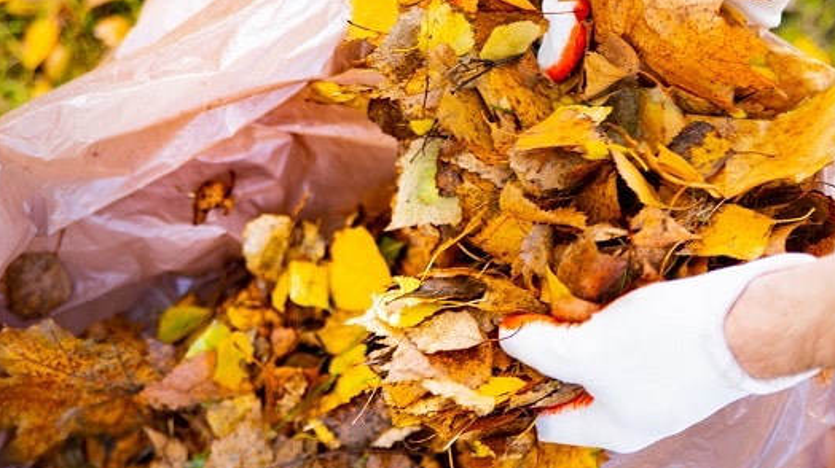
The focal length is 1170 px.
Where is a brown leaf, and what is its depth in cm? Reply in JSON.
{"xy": [54, 387], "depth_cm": 76.2}
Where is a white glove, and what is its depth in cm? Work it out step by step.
Position in the image: (646, 358)
Opposite edges: (537, 419), (811, 260)
Span in pixels = sqrt((811 - 537)**2 + (419 - 260)**2) = 317 px
Actual span ~ 16.3 cm
Depth = focal length * actual span / span in pixels = 1170 * 16.3 / 317 = 60.2 cm
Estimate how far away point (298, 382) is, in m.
0.773
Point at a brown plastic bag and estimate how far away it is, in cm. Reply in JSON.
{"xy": [145, 234], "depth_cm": 80.6}
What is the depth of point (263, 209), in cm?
83.1
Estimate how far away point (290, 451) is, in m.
0.781
